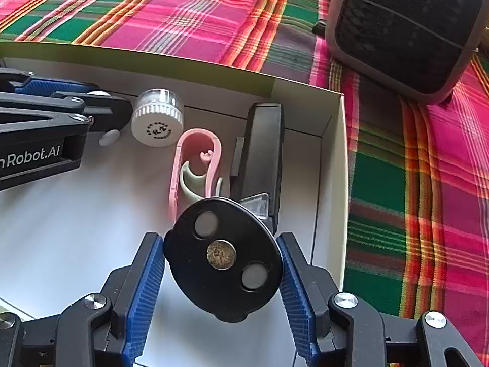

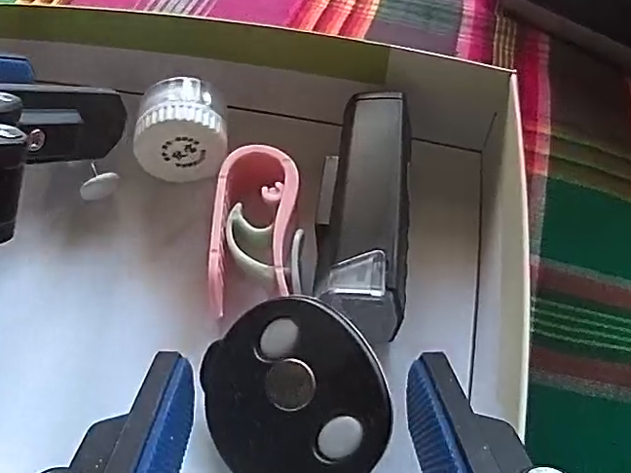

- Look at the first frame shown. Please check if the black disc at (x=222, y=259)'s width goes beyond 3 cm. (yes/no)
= Yes.
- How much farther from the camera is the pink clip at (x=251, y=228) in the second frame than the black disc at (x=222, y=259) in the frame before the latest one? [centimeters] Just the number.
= 4.6
